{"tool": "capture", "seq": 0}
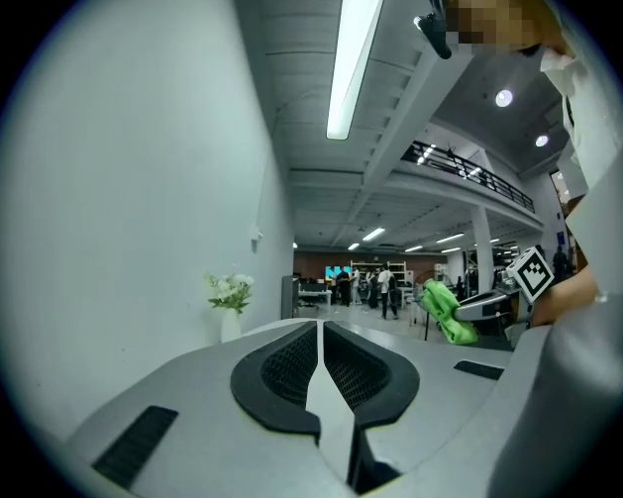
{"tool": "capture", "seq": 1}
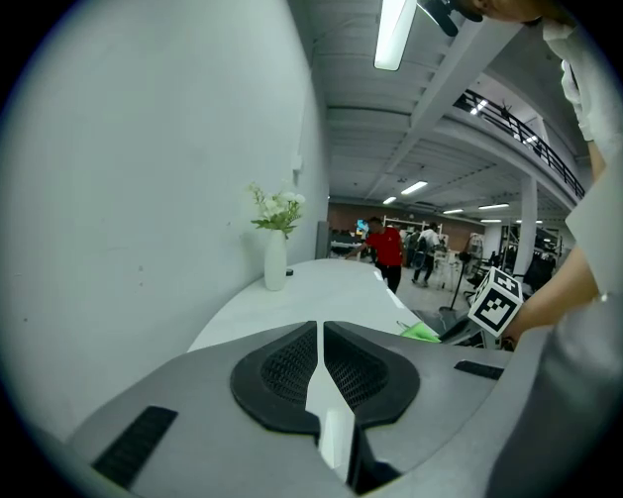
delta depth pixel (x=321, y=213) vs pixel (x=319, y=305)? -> Pixel (x=321, y=213) is 1.66 m farther back.
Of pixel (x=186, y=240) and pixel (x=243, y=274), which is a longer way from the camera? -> Pixel (x=243, y=274) sits farther back.
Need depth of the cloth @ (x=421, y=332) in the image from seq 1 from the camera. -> It's 0.25 m away.
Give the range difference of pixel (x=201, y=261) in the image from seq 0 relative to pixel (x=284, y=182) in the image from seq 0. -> Depth difference is -1.29 m.
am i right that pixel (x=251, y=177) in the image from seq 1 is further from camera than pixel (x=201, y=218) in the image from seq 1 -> Yes.
